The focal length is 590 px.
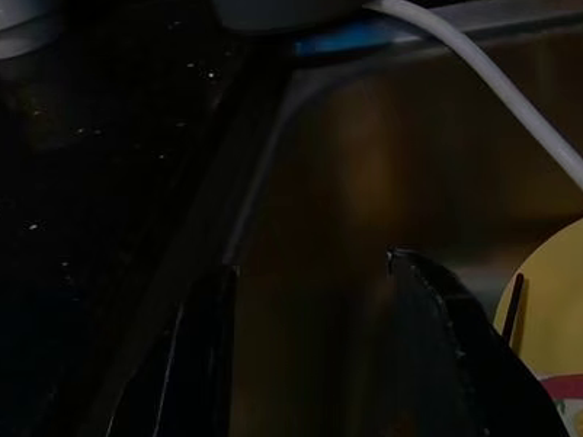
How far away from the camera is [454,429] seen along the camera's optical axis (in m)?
0.076

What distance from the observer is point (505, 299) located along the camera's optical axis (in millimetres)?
399

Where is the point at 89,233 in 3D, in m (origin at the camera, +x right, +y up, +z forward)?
(-0.074, -0.005, 0.212)

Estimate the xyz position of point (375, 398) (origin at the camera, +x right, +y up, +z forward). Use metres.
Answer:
(0.052, -0.111, 0.372)

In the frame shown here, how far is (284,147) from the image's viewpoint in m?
0.327

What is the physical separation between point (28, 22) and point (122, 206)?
0.304 m

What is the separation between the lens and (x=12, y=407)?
152 millimetres

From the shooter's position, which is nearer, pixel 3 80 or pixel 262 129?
pixel 262 129

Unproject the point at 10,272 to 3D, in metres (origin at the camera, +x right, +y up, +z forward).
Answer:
(-0.099, -0.019, 0.203)

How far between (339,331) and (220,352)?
301mm

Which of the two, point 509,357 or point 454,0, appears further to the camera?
point 454,0

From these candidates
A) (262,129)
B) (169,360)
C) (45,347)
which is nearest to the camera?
(169,360)

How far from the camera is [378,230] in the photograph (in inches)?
15.98

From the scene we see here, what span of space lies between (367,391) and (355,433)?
0.096 feet

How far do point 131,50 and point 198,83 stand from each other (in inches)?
4.22

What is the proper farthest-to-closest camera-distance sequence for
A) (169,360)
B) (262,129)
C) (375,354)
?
(375,354)
(262,129)
(169,360)

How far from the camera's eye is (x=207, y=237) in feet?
0.800

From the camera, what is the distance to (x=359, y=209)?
0.390m

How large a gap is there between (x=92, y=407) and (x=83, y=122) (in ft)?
0.602

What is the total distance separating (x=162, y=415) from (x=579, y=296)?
372 mm

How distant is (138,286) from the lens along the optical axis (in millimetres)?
195

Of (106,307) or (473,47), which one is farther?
(473,47)

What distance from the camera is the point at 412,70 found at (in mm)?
363
